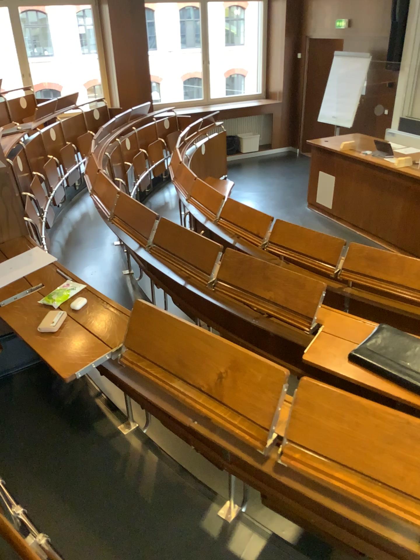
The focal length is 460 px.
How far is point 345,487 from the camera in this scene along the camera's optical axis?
107 centimetres

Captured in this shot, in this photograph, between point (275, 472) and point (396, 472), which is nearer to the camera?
point (396, 472)

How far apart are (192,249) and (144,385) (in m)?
1.08

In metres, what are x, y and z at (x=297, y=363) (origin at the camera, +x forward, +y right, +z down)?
(2.14, 0.41, 0.41)

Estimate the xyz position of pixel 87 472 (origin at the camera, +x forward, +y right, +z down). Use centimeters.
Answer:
(199, -52, 86)

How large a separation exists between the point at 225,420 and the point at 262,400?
0.14 meters

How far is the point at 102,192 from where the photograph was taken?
344 cm

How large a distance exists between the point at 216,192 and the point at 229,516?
2.41 metres

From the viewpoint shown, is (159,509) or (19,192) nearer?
(159,509)

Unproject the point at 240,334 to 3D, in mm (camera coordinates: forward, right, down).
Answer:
(2613, 178, 343)

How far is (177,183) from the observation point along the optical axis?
4.20 meters

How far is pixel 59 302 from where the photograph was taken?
5.75ft

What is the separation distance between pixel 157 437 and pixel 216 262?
3.09ft

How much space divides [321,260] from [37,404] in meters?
1.80

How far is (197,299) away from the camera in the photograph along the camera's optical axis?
2863mm

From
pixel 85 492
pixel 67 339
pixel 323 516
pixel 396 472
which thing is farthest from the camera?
pixel 85 492

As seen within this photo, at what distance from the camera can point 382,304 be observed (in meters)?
2.71

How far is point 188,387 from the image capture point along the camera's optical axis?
1330 mm

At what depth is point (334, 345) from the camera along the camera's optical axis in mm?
1854

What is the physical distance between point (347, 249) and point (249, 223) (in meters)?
0.80

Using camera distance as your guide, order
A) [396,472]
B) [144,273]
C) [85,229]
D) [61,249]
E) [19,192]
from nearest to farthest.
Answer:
[396,472] → [19,192] → [144,273] → [61,249] → [85,229]

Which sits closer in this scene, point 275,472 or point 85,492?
point 275,472

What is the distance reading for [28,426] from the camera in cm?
224
